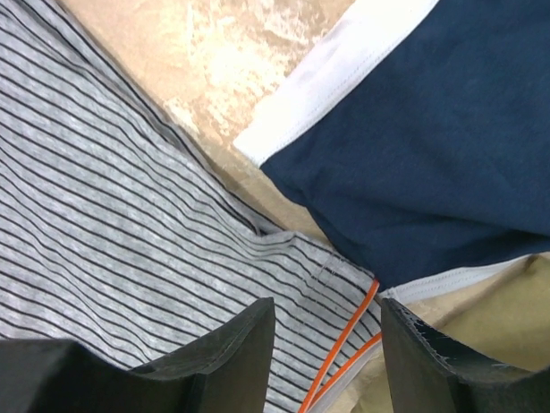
The navy garment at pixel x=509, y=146 sits on which side of the fingers, left or right?
[1] left [2] right

[2]

The striped cloth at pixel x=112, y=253 is to the right of the end effector, true?
[1] Yes [2] No

[2]

